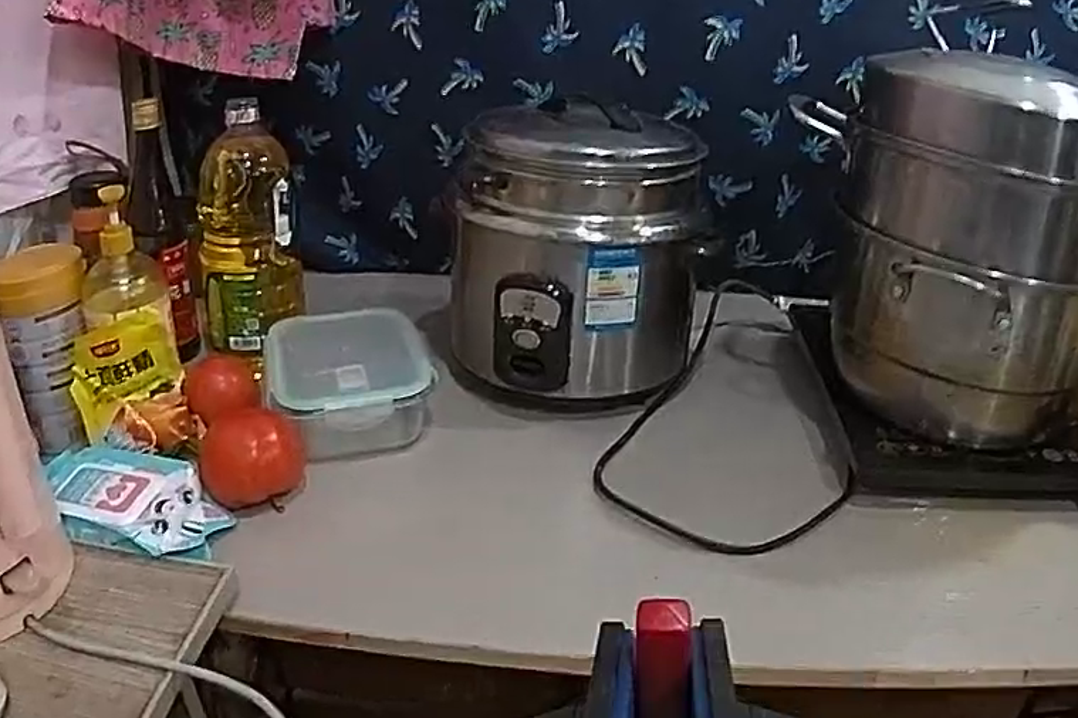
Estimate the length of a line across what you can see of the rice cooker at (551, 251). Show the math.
Real size ≈ 22.6 cm
Edges: (455, 251), (698, 251)
Size in the image = 698 - 455 = 243 px
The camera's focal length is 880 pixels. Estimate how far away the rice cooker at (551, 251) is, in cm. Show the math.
Depth = focal length * real size / size in the image = 880 * 22.6 / 243 = 81.8 cm
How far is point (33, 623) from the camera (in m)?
0.462
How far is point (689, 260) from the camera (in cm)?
82.4
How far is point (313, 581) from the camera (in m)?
0.597
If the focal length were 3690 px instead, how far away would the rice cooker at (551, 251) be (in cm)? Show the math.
Depth = focal length * real size / size in the image = 3690 * 22.6 / 243 = 343.2 cm
